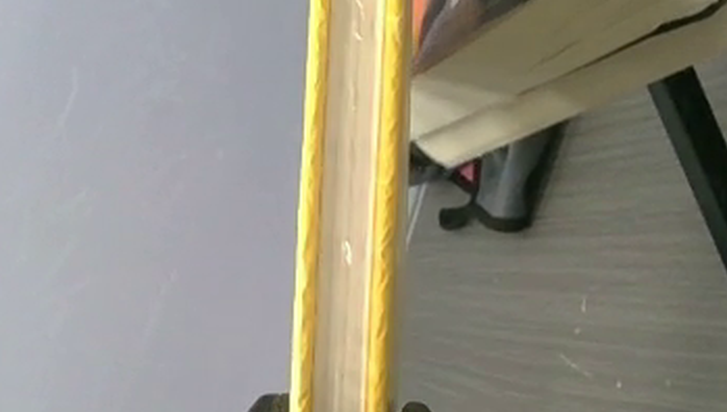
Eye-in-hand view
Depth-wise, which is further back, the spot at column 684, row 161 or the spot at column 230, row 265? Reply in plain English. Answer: Seen from the camera, of the spot at column 684, row 161 and the spot at column 230, row 265 the further one is the spot at column 230, row 265.
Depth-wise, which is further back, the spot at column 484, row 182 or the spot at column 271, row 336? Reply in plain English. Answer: Seen from the camera, of the spot at column 484, row 182 and the spot at column 271, row 336 the further one is the spot at column 271, row 336.
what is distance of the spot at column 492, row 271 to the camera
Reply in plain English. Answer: By my estimate, the spot at column 492, row 271 is 26.2 inches from the camera.
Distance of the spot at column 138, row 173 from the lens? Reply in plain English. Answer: From the viewpoint of this photo, the spot at column 138, row 173 is 29.9 inches away.
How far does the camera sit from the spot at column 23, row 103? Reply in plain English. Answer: The image puts the spot at column 23, row 103 at a depth of 28.4 inches.
